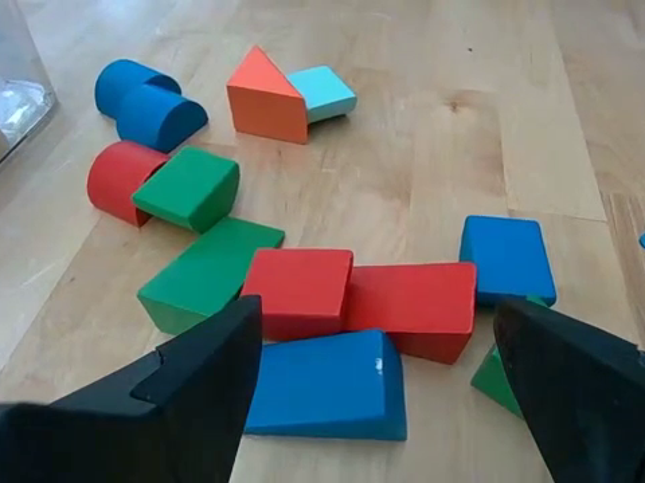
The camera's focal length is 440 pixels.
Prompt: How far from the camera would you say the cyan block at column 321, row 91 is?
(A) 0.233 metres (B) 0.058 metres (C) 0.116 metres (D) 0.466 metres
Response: A

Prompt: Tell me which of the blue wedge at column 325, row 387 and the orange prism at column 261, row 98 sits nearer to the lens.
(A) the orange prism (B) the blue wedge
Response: B

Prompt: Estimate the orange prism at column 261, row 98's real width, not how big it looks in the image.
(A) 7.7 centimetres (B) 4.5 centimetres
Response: B

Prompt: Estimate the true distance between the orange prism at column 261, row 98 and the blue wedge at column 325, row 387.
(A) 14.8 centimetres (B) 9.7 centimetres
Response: A

